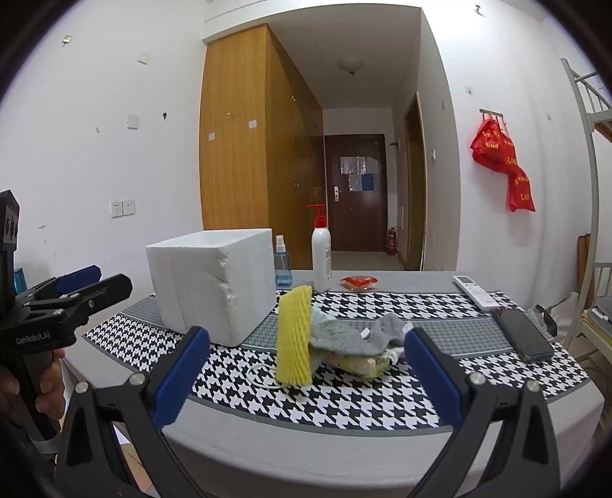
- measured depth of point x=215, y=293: 31 centimeters
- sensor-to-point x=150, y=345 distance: 33 centimeters
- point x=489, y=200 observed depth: 111 centimeters
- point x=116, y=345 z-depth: 31 centimeters
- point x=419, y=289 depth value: 51 centimeters
